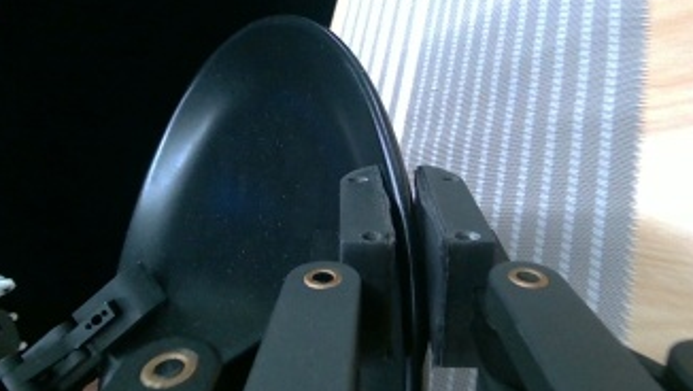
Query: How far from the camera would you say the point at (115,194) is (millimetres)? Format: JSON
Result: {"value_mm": 1036}
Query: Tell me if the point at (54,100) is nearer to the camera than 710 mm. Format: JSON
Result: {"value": false}
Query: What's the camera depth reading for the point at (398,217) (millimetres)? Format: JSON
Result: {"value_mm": 94}
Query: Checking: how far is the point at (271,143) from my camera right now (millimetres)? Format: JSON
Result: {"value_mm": 189}
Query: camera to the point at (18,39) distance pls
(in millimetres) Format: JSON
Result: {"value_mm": 870}
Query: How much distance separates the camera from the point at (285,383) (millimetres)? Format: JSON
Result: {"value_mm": 51}
